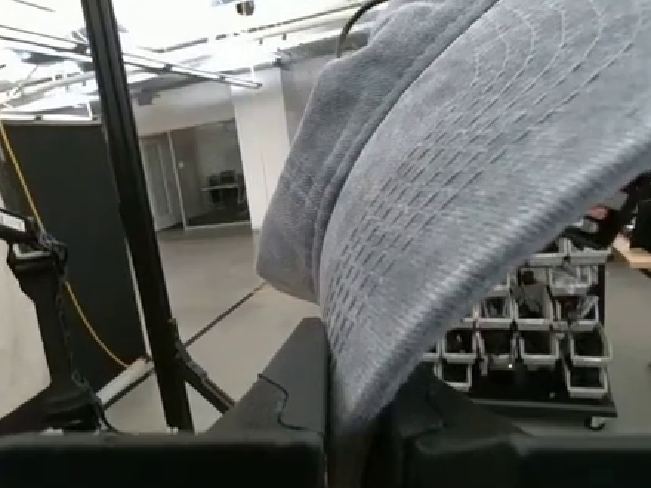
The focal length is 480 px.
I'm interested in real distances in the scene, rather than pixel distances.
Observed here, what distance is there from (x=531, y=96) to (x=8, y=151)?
273.6cm

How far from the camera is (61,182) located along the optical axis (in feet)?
8.413

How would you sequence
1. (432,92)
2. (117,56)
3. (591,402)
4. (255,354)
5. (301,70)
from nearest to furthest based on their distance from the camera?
(432,92), (117,56), (591,402), (255,354), (301,70)

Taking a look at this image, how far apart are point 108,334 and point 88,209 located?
786 millimetres

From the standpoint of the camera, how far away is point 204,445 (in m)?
0.033

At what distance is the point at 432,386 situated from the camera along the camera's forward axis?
0.072 metres

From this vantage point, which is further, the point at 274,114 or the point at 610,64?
the point at 274,114

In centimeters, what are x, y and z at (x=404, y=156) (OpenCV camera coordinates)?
(1.5, -1.7, 9.3)

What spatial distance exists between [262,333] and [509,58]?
373.2cm

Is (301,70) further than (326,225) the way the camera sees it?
Yes

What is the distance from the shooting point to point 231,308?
4.352 m

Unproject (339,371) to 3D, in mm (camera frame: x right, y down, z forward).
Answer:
(2, 22, 82)

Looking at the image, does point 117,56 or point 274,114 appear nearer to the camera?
point 117,56

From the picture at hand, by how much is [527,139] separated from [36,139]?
2.893 metres

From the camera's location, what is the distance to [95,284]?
2754 mm

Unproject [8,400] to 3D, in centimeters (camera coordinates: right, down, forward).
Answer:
(-158.2, 77.7, 220.2)

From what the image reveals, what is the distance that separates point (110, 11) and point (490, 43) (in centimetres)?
71.1

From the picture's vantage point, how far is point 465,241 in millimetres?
74

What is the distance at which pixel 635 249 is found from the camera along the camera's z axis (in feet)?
6.984

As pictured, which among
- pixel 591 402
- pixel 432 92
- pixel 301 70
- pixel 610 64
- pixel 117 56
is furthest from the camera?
pixel 301 70

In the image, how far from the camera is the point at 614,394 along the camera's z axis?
2423 mm

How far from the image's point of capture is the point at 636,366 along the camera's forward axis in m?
2.671

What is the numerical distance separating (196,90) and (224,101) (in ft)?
1.220
